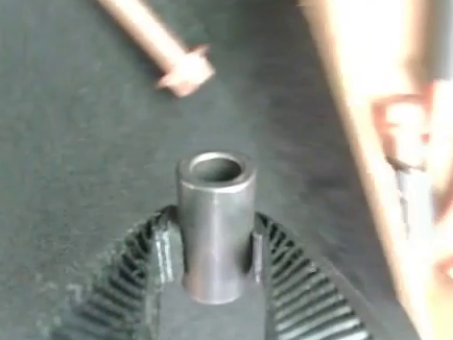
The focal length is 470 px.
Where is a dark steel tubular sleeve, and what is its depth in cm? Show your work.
Position in the image: (214, 220)
Opposite edges: (216, 151), (216, 304)
Size in the image = 304 - 151 = 153 px
Actual size: about 4.2 cm
Distance = focal length * actual size / size in the image = 470 * 4.2 / 153 = 12.9 cm
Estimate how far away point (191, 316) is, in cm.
20.6
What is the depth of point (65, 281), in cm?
19.9
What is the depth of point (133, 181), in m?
0.187
